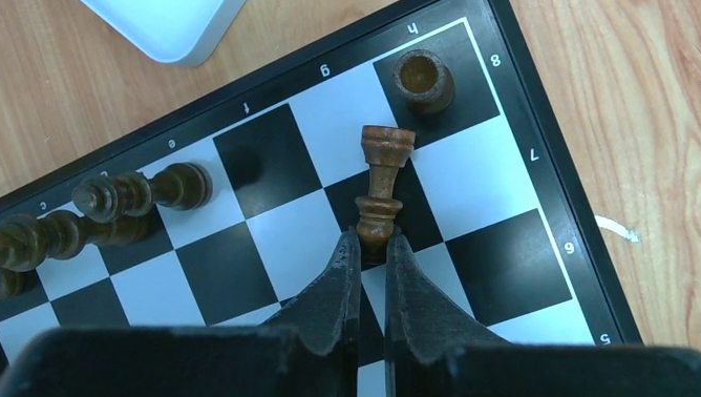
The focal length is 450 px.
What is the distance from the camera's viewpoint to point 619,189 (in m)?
0.148

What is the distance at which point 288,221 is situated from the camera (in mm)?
161

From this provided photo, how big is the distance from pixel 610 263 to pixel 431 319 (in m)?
0.089

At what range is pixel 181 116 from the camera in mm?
169

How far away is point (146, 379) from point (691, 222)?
0.555 feet

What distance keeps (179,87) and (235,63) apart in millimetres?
26

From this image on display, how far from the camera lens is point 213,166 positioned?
16.6 centimetres

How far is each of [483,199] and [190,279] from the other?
11.1 cm

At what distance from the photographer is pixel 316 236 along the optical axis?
15.9 cm

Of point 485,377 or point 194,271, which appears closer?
point 485,377

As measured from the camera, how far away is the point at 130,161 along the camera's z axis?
0.175m

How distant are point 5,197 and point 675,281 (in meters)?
0.256

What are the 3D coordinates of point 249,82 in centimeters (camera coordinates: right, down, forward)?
(-3.5, -4.1, 16.1)

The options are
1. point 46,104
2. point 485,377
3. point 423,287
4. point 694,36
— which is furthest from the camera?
point 46,104

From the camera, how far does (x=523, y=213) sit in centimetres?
14.1

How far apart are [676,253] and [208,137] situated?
167mm

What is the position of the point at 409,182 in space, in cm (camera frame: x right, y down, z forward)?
(2.0, -0.5, 14.9)

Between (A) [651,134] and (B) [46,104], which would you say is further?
(B) [46,104]

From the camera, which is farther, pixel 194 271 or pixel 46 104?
pixel 46 104

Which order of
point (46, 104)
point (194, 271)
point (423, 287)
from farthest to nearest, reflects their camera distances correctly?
point (46, 104), point (194, 271), point (423, 287)

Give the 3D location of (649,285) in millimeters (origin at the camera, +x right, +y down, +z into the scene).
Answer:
(103, 30, 149)

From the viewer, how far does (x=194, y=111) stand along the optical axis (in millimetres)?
167

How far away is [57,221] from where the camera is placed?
14.3 cm
